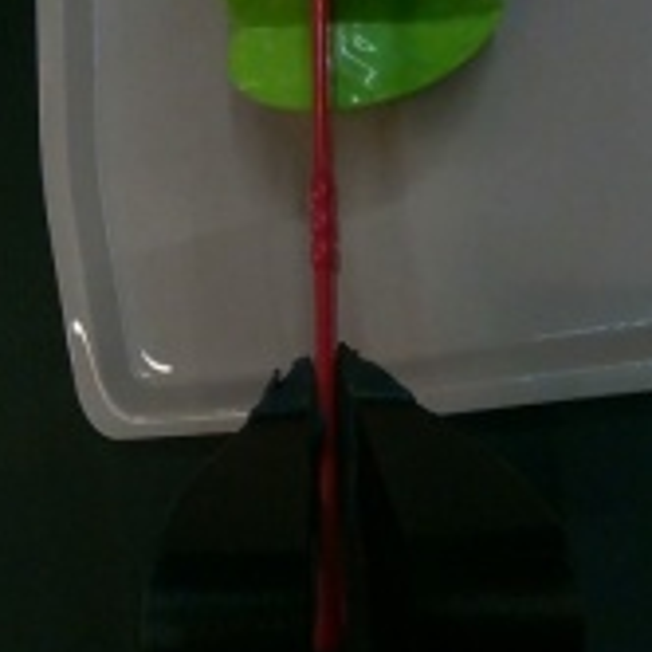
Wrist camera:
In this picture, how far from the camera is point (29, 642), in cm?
Roughly 25 cm from the viewpoint.

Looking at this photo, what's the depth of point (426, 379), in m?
I'd say 0.19 m.

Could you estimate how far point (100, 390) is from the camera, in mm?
Around 222 mm.

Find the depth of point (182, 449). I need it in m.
About 0.22 m.

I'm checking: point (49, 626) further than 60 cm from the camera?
Nope

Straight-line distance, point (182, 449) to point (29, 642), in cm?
My estimate is 10 cm.

